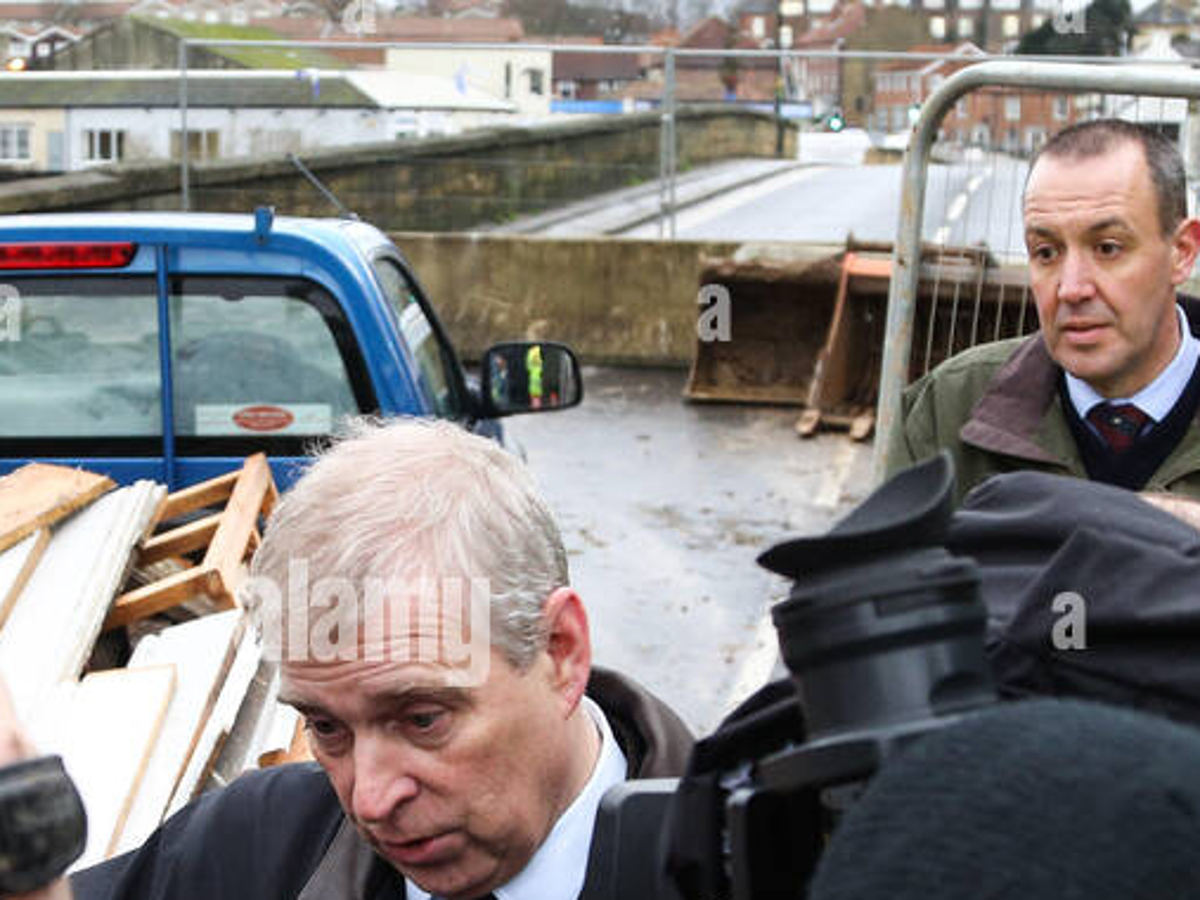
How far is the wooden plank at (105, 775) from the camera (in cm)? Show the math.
Edge pixels: (146, 667), (79, 865)
True size ≈ 38.6 cm
Size in the image = √((146 - 79)² + (865 - 667)²) = 209 px
Focal length ≈ 2150 px
Distance from the camera = focal length × true size / size in the image = 2150 × 38.6 / 209 = 397.1 cm
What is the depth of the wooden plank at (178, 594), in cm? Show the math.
Edge pixels: (104, 623), (236, 596)
True size ≈ 29.5 cm
Size in the image = √((236 - 104)² + (623 - 596)²) = 135 px
Distance from the camera = focal length × true size / size in the image = 2150 × 29.5 / 135 = 469.8 cm
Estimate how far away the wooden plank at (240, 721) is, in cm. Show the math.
Edge pixels: (266, 662), (199, 794)
True size ≈ 29.7 cm
Size in the image = √((266 - 199)² + (794 - 662)²) = 148 px
Distance from the camera = focal length × true size / size in the image = 2150 × 29.7 / 148 = 431.5 cm
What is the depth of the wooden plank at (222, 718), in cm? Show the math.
Edge pixels: (257, 639), (175, 810)
True size ≈ 37.6 cm
Size in the image = √((257 - 175)² + (810 - 639)²) = 190 px
Distance from the camera = focal length × true size / size in the image = 2150 × 37.6 / 190 = 425.5 cm
